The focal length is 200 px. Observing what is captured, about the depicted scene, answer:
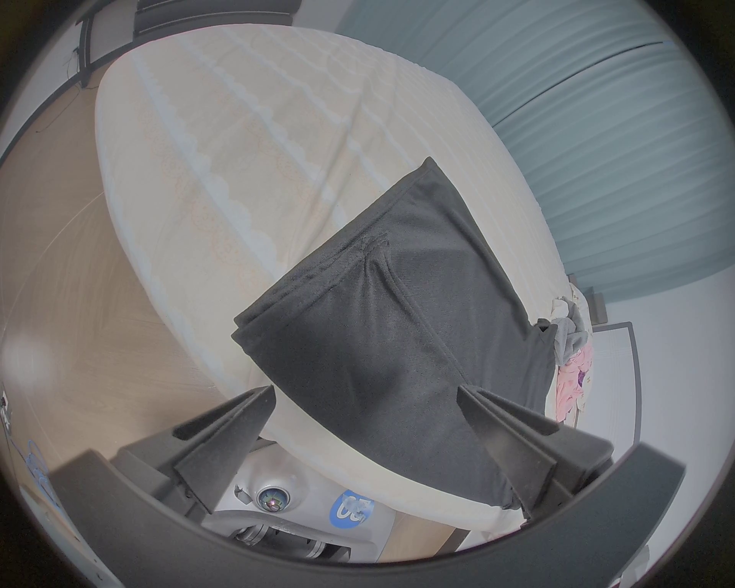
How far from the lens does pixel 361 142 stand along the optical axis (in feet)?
0.623

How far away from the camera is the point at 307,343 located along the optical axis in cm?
12.1

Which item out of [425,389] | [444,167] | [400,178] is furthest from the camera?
[444,167]

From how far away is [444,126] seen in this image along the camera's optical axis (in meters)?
0.337

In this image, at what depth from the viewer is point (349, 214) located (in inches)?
6.43

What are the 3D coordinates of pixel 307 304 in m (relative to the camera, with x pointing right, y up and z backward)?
(-0.039, -0.007, -0.128)

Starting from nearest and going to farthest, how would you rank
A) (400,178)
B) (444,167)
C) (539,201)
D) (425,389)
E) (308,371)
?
(308,371) < (425,389) < (400,178) < (444,167) < (539,201)

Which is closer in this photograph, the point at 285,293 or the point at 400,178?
the point at 285,293

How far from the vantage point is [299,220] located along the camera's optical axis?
13.9 cm

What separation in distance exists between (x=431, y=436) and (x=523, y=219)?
65.9cm

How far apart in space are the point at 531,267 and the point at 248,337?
1.956 feet

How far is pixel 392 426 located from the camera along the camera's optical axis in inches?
5.42

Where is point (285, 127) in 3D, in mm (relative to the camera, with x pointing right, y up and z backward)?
(-77, 157, -145)

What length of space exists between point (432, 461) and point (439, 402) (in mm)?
62

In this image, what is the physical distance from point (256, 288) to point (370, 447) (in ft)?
0.465

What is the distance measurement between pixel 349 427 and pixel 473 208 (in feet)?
1.137

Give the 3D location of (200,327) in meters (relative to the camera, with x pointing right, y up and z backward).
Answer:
(-0.103, -0.020, -0.100)

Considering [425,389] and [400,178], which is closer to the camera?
[425,389]

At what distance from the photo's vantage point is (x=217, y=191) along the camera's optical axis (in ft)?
0.363

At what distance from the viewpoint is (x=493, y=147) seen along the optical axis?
577 mm

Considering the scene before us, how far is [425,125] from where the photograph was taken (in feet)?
0.938

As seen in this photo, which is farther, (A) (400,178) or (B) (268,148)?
(A) (400,178)

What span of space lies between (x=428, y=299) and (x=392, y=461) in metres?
0.148
